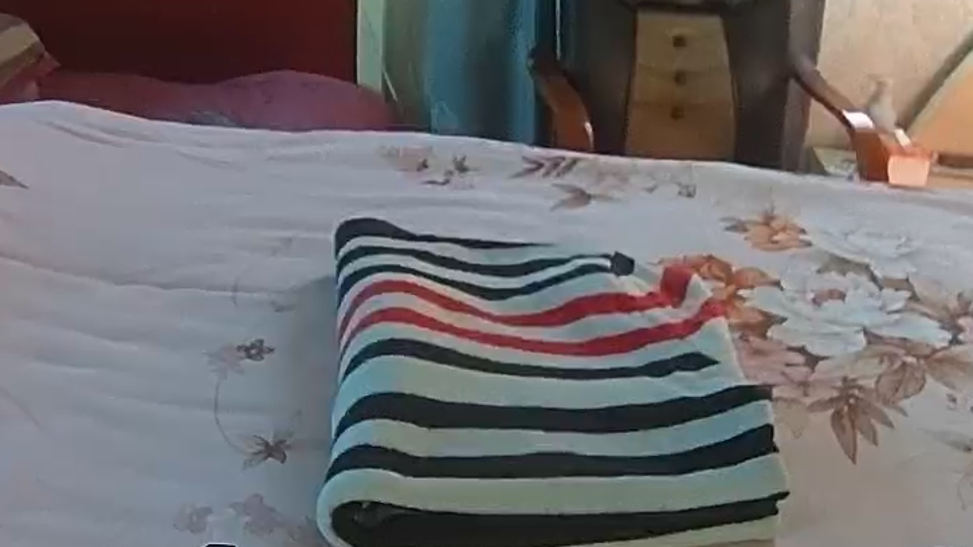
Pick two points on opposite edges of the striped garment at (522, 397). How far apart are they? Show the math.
Physical size ≈ 21.9 cm
Edges: (333, 385), (772, 414)
Size in the image = √((772 - 333)² + (414 - 385)²) = 440 px
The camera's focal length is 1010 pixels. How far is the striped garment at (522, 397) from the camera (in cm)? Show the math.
Distance = focal length · physical size / size in the image = 1010 · 21.9 / 440 = 50.3 cm
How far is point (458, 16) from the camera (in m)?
1.919
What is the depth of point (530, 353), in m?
0.546
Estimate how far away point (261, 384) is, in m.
0.569
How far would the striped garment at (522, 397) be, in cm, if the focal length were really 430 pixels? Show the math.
Distance = focal length · physical size / size in the image = 430 · 21.9 / 440 = 21.4 cm
